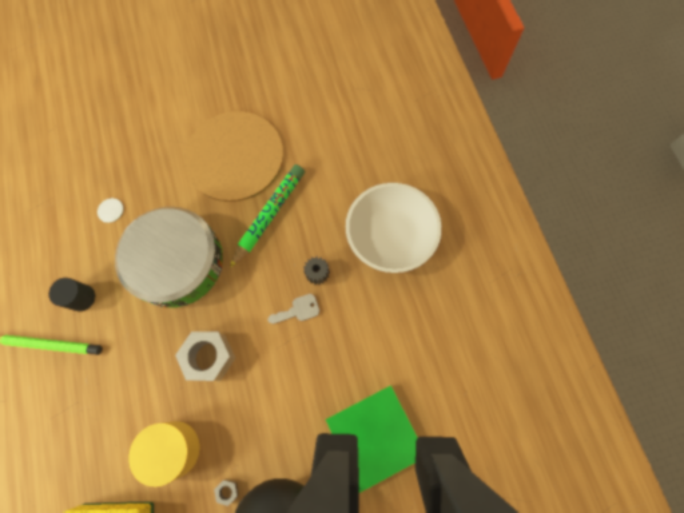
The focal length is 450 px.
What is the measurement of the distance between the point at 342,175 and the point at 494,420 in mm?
252

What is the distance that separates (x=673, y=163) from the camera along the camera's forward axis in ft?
4.767

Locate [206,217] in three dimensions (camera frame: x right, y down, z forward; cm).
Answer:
(-12.7, -3.7, 42.6)

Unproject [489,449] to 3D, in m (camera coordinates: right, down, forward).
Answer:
(0.117, 0.153, 0.361)

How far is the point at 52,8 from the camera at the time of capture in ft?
1.654

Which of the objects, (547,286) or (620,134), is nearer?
(547,286)

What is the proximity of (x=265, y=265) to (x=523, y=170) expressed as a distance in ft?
4.173

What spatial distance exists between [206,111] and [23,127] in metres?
0.187

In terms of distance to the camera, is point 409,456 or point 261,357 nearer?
point 409,456

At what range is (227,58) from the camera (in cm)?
47.7

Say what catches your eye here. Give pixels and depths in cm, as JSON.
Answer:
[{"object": "bowl", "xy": [393, 227], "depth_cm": 41.2}, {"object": "gear", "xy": [317, 266], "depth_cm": 39.7}, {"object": "nut", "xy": [222, 497], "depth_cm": 35.3}, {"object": "tile", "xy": [378, 436], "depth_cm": 35.8}, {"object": "cap", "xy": [163, 453], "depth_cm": 34.1}, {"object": "marker", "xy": [269, 213], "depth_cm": 41.2}]

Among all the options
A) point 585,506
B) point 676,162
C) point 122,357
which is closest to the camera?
point 585,506

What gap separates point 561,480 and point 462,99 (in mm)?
349

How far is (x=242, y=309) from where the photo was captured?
400 millimetres

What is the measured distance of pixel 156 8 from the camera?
1.638 feet

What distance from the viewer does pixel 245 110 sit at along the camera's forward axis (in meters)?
0.458

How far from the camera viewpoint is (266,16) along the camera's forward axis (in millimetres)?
491

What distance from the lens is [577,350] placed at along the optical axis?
380 millimetres
